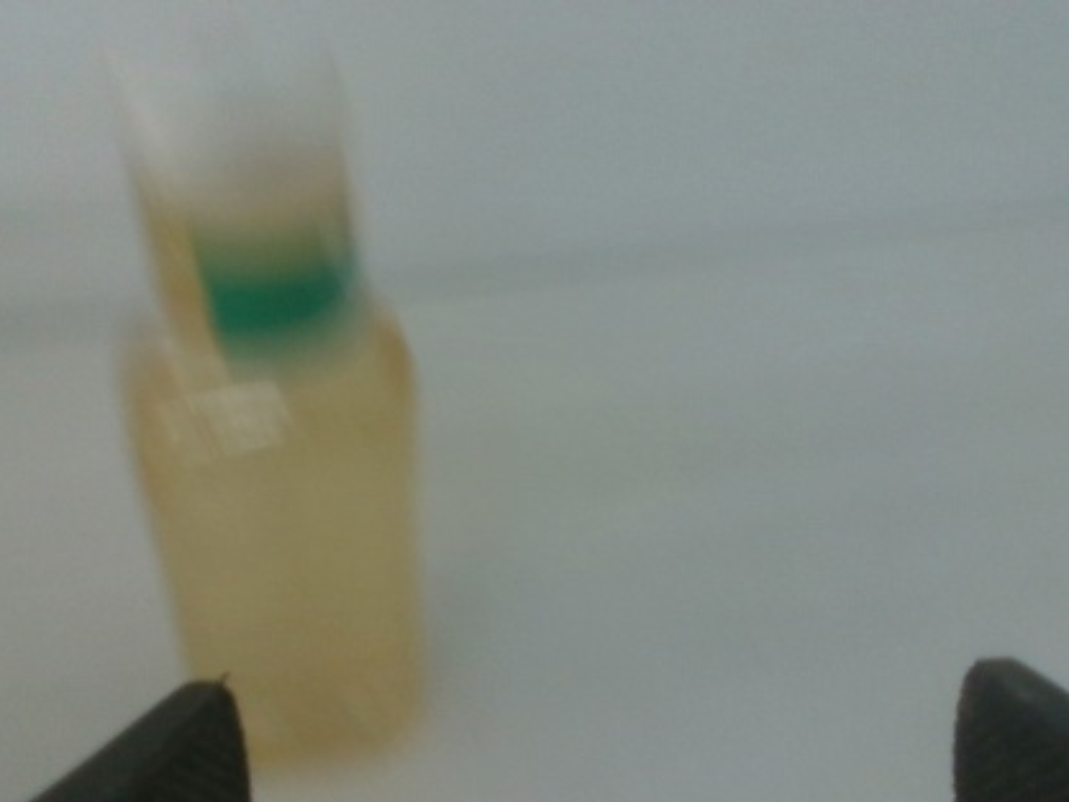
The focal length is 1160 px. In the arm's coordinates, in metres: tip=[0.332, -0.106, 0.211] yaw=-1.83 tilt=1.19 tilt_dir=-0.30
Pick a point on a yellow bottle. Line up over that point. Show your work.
Yellow bottle: at (275, 488)
Where the gripper would land: below the image
Offset right in the image: about -0.058 m
Offset up in the image: about 0.109 m
Image right, in the arm's axes = (cos(yaw), sin(yaw)) = (cos(-1.83), sin(-1.83)) = (-0.256, -0.967)
Image up, in the arm's axes = (-sin(yaw), cos(yaw)) = (0.967, -0.256)
Move = offset right * image right + offset up * image up = -0.058 * (-0.256, -0.967) + 0.109 * (0.967, -0.256) = (0.120, 0.028) m
New position = tip + move = (0.332, -0.106) + (0.120, 0.028) = (0.452, -0.078) m
Distance to move = sqrt(0.120^2 + 0.028^2) = 0.123 m
Lined up already (within 0.02 m)? 0.123 >= 0.02, so no
